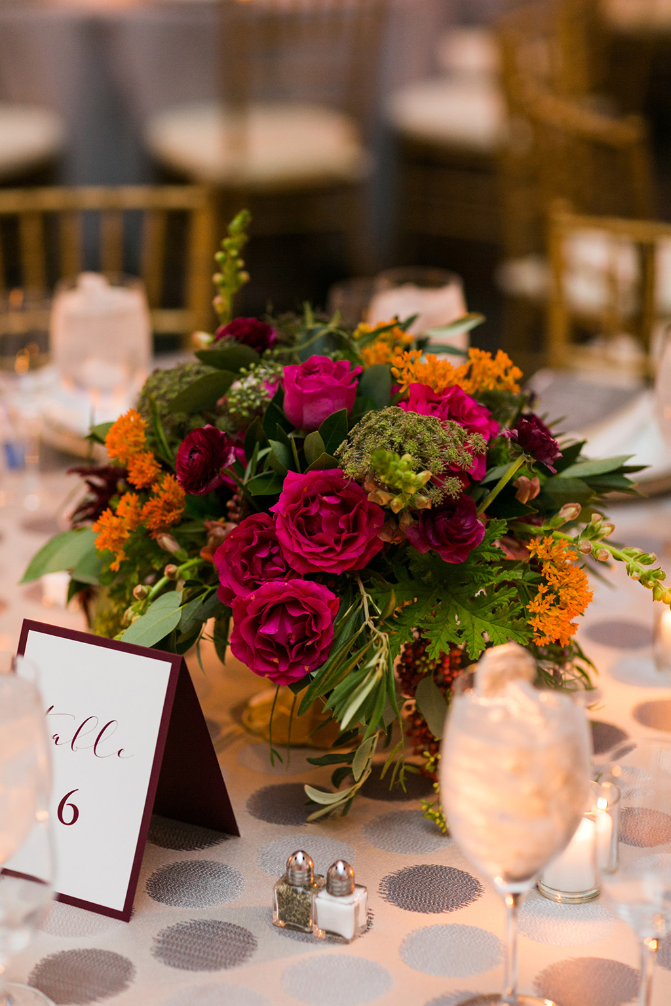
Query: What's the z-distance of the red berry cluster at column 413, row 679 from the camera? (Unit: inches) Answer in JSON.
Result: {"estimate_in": 44.8}
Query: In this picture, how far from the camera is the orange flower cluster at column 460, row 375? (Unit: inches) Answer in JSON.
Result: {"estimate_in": 46.1}
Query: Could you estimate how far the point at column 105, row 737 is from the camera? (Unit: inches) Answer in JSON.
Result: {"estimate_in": 42.3}
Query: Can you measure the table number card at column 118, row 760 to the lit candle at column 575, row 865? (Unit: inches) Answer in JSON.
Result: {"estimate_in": 10.9}
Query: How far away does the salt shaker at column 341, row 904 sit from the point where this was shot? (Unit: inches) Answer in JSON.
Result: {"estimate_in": 40.3}
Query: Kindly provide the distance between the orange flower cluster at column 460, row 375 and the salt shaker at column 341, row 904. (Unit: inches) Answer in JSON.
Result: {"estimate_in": 13.9}
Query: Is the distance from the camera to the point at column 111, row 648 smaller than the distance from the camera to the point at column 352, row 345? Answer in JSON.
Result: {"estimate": true}
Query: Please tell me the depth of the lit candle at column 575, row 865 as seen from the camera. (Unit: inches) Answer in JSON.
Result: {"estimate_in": 41.8}
